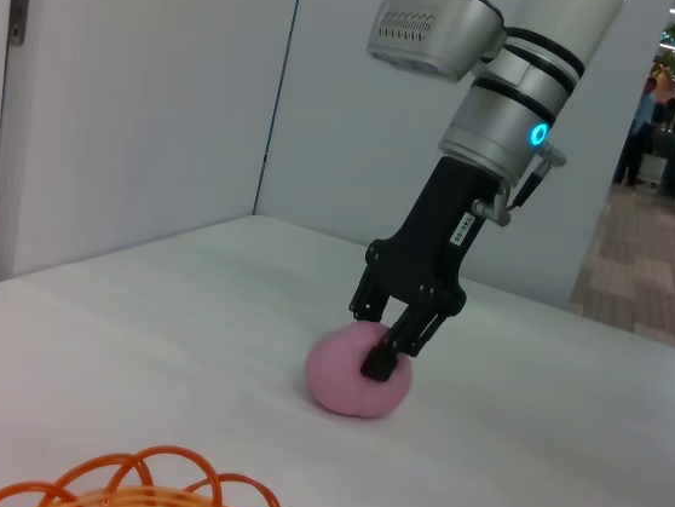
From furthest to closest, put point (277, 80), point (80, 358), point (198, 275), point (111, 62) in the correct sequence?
1. point (277, 80)
2. point (198, 275)
3. point (111, 62)
4. point (80, 358)

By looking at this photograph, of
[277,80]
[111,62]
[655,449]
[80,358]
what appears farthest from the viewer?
[277,80]

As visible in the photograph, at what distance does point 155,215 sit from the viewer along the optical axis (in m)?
0.752

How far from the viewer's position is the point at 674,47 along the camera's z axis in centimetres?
422.6

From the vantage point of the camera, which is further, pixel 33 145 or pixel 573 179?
pixel 573 179

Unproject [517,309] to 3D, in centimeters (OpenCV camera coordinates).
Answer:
(19.6, 6.1, 81.3)

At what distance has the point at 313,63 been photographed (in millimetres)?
903

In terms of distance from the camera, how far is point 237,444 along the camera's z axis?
1.425ft

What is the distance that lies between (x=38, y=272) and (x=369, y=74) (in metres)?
0.459

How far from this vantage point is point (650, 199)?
4.478 meters

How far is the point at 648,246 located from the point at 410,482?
3849mm

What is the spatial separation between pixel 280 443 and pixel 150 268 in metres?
0.294

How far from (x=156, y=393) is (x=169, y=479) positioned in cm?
9.0

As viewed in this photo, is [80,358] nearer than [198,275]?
Yes

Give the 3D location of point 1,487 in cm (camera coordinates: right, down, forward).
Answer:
(-16.1, 11.2, 35.5)

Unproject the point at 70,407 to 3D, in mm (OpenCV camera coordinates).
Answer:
(-156, 90, 434)

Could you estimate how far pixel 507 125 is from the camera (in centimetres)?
43.5

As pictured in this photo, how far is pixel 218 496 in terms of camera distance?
1.048 feet

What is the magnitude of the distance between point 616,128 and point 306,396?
1.667 feet

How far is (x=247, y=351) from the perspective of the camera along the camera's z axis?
1.830 ft

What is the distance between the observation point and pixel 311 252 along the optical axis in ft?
2.805

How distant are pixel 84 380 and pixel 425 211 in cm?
23.9

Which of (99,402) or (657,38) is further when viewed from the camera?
(657,38)
